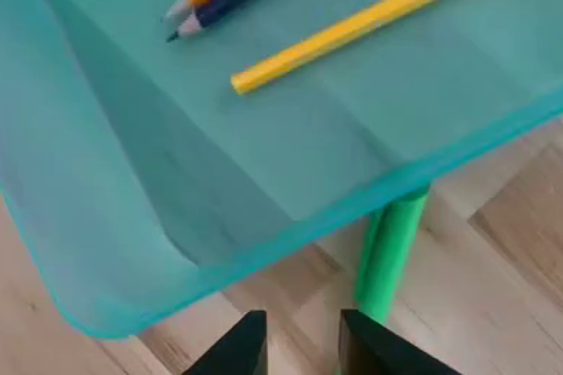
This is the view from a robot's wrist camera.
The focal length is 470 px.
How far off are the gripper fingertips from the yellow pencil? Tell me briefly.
The separation between the fingertips and the yellow pencil measures 0.115 metres.
